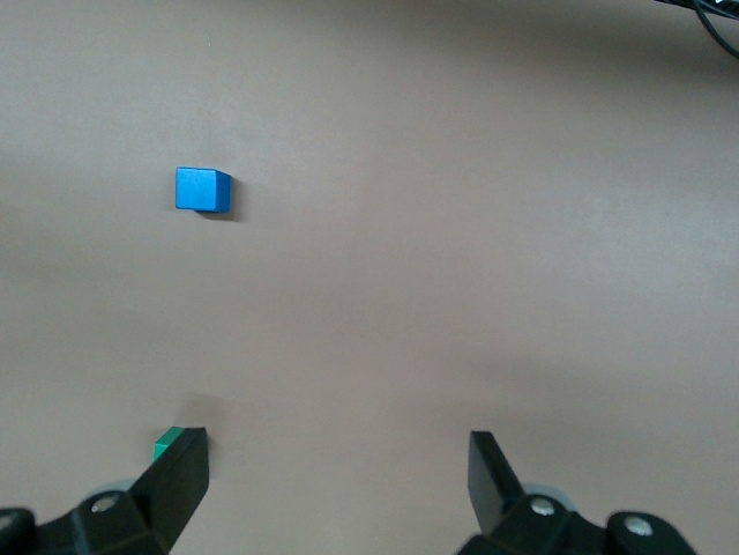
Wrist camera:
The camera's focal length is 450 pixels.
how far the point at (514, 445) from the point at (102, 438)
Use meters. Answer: The estimated distance from the point at (102, 438) to the point at (514, 445) is 0.571 meters.
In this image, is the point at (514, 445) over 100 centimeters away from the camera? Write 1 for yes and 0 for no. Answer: 0
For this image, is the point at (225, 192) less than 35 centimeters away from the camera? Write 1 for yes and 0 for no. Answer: 0
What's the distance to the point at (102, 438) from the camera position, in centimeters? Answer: The camera is separated from the point at (102, 438) by 61.9 centimeters.
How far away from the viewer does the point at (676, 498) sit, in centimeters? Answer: In camera coordinates, the point at (676, 498) has a depth of 60.8 centimeters.
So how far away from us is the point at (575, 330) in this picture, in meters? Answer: The range from the camera to the point at (575, 330) is 0.585 meters.
